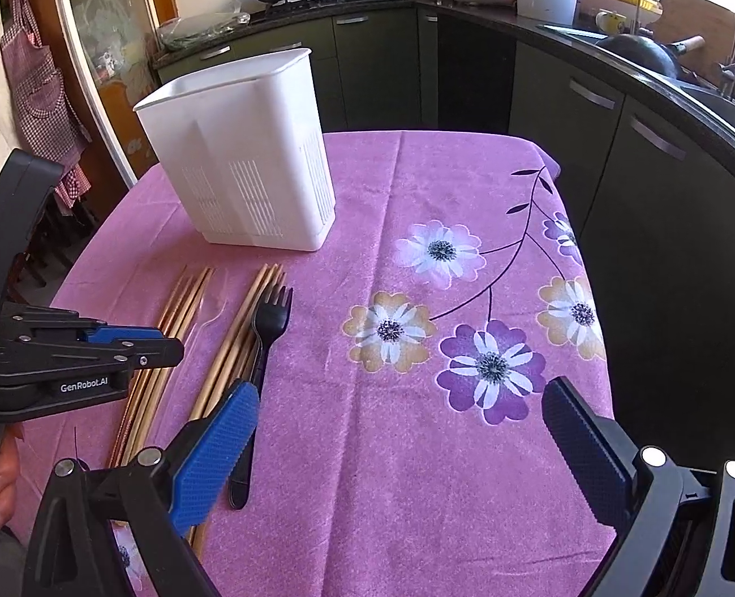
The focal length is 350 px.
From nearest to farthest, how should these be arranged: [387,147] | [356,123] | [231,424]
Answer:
[231,424], [387,147], [356,123]

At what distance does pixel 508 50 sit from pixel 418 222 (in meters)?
0.796

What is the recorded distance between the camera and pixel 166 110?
0.635ft

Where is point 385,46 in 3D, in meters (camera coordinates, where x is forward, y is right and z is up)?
(1.356, 0.062, 1.204)

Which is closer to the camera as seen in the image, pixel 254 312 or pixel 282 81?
pixel 282 81

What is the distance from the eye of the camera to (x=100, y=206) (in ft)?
3.767

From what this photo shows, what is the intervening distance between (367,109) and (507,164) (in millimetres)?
1544

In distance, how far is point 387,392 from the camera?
0.212 m

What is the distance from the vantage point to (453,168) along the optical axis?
1.141 ft

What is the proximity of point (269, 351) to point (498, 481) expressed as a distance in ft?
0.569

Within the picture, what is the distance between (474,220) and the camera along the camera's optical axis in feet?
0.971

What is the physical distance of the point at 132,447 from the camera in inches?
7.90

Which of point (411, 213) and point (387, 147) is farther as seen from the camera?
point (387, 147)

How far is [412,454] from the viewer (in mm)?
187

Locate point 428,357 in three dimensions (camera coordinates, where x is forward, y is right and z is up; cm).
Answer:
(22.3, 3.9, -3.9)

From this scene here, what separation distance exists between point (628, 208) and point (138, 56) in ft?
6.178

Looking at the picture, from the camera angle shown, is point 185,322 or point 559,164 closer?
point 185,322

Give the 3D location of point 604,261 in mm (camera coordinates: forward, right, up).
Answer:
(626, 510, 78)

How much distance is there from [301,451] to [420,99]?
6.082 ft

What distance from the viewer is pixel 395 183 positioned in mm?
341

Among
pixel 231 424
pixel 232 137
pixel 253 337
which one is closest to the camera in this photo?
pixel 231 424

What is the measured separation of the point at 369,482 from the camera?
0.180m

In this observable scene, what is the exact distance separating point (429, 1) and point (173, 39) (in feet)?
4.018
